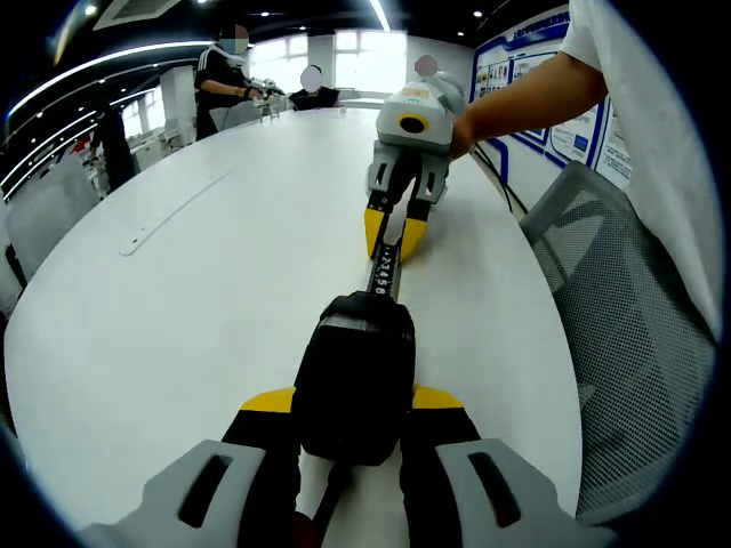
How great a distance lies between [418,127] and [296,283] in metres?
0.19

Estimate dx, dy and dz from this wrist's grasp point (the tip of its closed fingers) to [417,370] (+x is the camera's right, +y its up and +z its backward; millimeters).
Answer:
(40, -13, -57)

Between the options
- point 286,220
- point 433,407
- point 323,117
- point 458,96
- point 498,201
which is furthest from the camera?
point 323,117

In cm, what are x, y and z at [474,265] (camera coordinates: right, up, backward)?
(13.4, 1.4, -26.1)

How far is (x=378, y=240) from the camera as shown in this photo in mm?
247

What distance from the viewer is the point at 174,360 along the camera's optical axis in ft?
0.51

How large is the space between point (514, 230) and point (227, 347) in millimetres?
414

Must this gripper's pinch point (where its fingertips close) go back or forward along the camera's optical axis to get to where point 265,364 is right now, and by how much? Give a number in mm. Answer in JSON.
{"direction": "forward", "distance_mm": 52}

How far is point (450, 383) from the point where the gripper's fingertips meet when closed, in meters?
0.09

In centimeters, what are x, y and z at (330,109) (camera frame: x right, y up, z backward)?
(-23.7, 134.4, -157.7)

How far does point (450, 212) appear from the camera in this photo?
0.35 m

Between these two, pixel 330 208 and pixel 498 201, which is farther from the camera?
pixel 498 201

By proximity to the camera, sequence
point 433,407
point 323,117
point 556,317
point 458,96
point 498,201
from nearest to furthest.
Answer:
point 433,407, point 458,96, point 556,317, point 498,201, point 323,117

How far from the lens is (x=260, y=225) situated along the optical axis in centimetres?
29.9

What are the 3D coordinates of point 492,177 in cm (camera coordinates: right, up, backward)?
(178.0, 134.0, -268.7)

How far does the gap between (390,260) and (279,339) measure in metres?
0.13

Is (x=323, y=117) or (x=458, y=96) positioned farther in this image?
(x=323, y=117)

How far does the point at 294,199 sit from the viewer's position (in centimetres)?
35.6

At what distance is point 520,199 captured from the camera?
7.182 ft

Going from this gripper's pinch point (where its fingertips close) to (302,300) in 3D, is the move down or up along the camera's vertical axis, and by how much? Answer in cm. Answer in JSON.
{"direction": "up", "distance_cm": 3.7}

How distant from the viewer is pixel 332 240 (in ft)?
0.92

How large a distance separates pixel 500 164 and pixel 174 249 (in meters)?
3.51

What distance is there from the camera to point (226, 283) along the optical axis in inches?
8.76

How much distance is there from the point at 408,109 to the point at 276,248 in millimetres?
202

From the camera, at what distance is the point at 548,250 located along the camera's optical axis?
286mm

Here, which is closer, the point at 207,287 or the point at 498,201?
the point at 207,287

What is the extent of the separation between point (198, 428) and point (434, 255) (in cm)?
28.9
